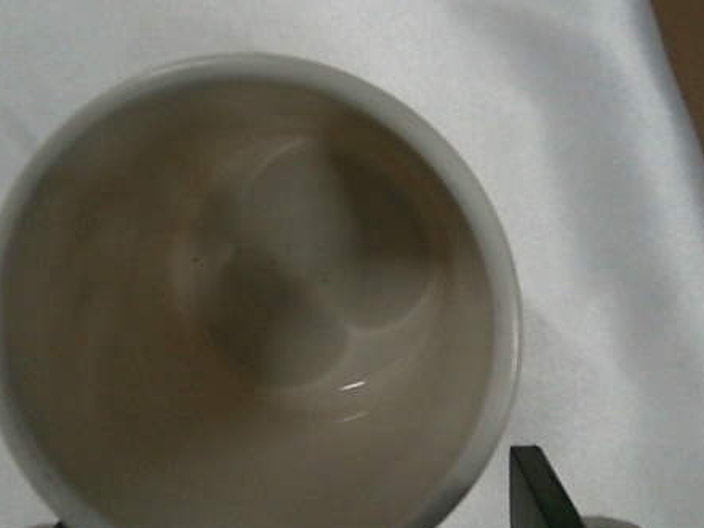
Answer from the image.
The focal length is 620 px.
* **gripper opening for the white mug:** 10 cm
